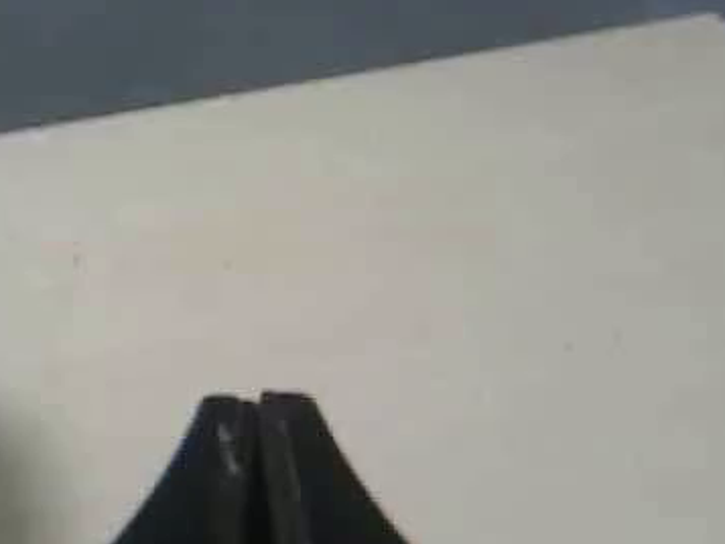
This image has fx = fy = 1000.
The camera is separated from the surface at column 325, row 524 by 8.8 cm.
Taking depth into account, the surface at column 325, row 524 and the surface at column 602, row 124 are 50.8 cm apart.
The range from the camera to the surface at column 299, row 234 is 50.5 cm.
The camera sees the surface at column 415, row 346 at a depth of 42.7 cm.
The depth of the surface at column 124, row 295 is 47.2 cm.
